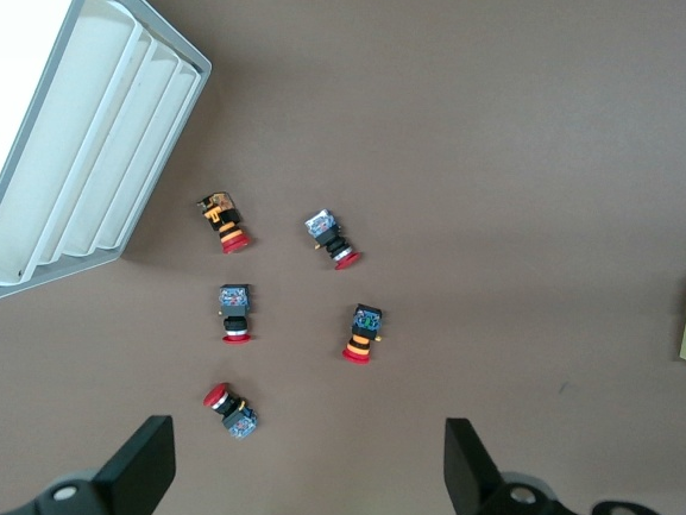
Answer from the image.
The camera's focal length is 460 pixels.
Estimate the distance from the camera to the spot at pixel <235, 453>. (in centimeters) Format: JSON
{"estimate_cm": 67.6}

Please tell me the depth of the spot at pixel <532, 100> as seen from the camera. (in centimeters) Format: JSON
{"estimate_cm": 59.7}

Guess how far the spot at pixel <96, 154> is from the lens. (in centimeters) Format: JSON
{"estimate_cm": 44.0}

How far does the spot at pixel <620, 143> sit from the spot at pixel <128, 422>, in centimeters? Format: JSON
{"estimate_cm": 78.7}

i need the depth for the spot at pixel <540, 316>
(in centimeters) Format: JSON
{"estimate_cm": 64.3}

